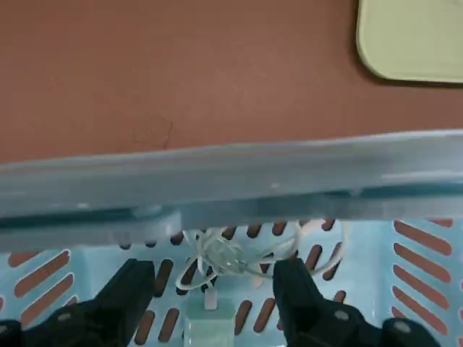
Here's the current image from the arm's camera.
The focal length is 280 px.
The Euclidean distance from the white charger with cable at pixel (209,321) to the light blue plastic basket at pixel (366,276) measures 147 millimetres.
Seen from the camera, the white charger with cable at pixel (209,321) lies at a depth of 231 millimetres.
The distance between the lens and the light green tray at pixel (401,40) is 225 millimetres.
